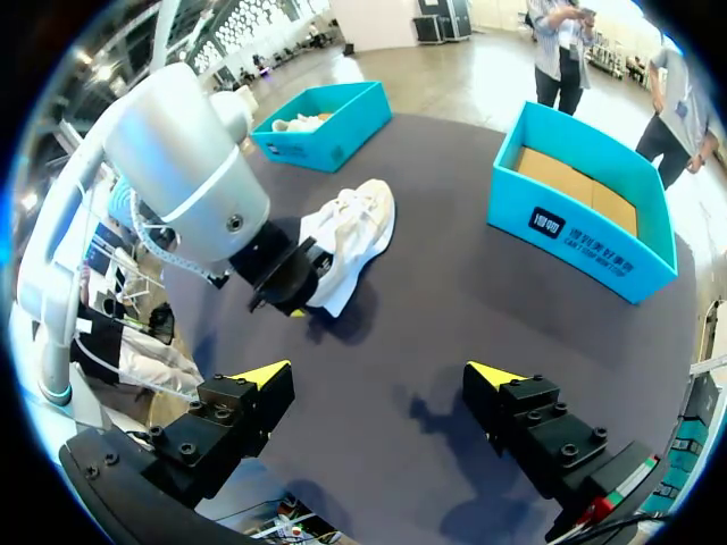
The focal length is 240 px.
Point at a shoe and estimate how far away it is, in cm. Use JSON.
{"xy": [351, 227], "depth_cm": 37.2}
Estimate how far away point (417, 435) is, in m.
0.30
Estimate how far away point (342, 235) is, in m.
0.36
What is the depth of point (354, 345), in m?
0.39
